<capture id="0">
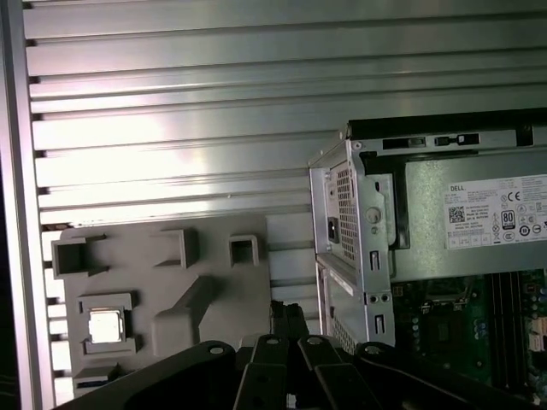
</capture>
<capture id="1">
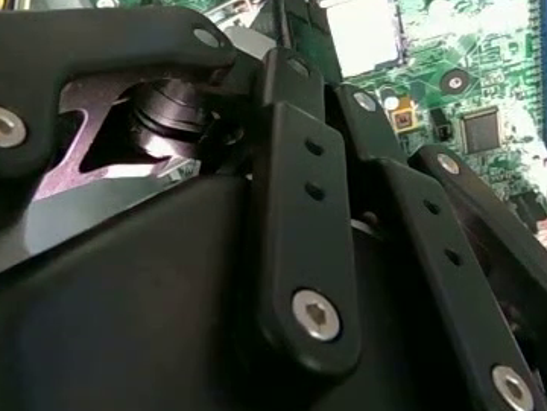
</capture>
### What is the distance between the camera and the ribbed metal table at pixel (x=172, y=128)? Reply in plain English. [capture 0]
Its depth is about 0.365 m.

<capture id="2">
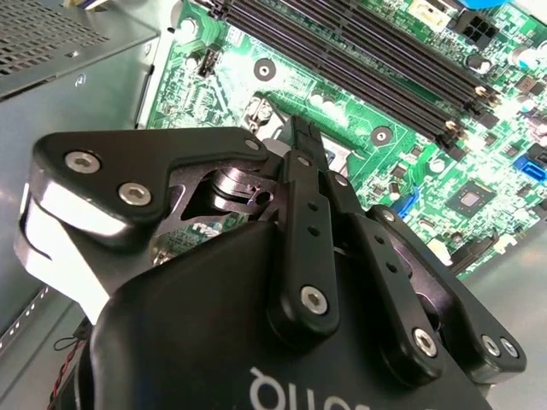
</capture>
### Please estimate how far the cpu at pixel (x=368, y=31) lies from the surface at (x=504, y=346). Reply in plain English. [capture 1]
Somewhere around 0.161 m.

